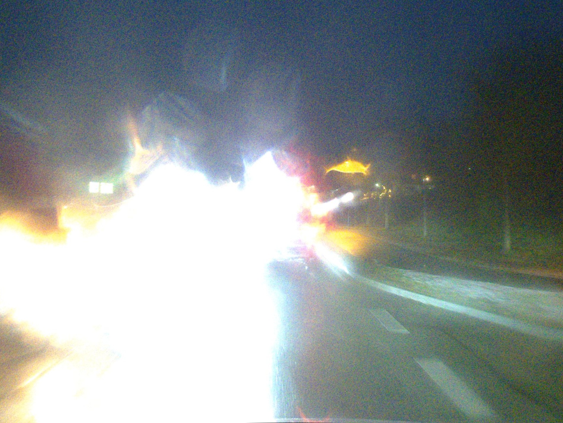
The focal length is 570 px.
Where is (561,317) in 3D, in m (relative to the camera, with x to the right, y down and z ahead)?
(3.94, 1.42, 7.94)

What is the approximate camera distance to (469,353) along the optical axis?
6.35 meters

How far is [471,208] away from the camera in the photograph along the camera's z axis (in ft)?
105

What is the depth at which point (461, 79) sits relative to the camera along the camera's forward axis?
19201mm

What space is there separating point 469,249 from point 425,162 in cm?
787

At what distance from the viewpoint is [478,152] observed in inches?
752

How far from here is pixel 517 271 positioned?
46.2 ft

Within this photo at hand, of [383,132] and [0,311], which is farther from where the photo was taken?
[383,132]

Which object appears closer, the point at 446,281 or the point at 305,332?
the point at 305,332

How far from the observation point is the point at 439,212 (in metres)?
37.8

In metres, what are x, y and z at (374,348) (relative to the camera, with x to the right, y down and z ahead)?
(1.05, 1.47, 6.38)

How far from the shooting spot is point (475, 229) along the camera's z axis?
92.5ft

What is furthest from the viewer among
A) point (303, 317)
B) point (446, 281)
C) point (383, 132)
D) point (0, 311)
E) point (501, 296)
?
point (383, 132)

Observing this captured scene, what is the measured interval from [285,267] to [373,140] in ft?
102

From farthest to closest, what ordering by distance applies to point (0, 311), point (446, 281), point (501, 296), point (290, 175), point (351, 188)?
point (351, 188)
point (290, 175)
point (446, 281)
point (501, 296)
point (0, 311)

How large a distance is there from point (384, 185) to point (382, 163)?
2.59 m

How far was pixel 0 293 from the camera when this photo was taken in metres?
6.23

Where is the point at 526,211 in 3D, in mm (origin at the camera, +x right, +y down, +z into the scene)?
(11257, 14, 25926)

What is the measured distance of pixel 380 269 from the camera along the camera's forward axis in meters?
13.4

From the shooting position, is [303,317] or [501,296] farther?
[501,296]

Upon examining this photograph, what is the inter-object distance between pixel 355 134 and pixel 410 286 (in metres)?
34.6

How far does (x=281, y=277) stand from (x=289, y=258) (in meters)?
0.43

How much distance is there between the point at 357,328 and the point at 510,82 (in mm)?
12246
